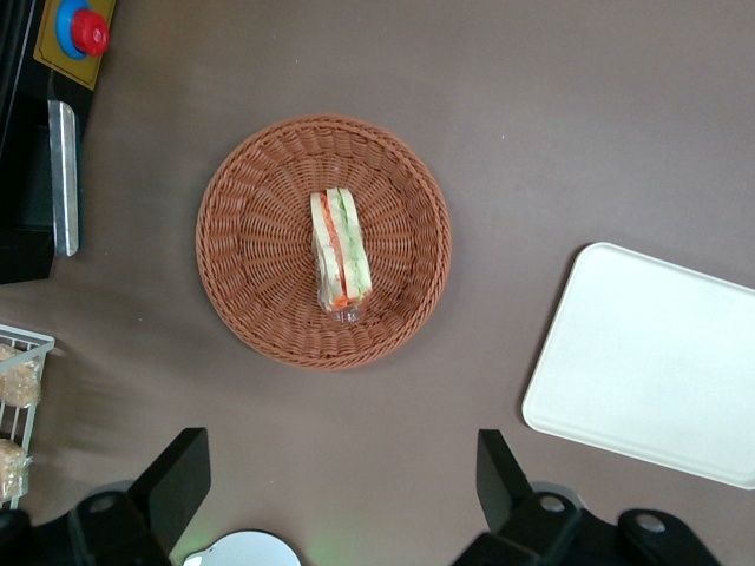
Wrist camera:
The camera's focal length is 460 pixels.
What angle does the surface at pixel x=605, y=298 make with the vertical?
90 deg.
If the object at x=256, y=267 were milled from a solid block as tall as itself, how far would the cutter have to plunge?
4.3 centimetres.
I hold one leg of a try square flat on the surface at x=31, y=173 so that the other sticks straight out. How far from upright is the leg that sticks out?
85 deg.
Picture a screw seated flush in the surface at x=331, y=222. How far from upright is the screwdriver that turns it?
43 deg.
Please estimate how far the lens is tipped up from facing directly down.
8 deg.
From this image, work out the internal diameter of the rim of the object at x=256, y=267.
27.4 centimetres.
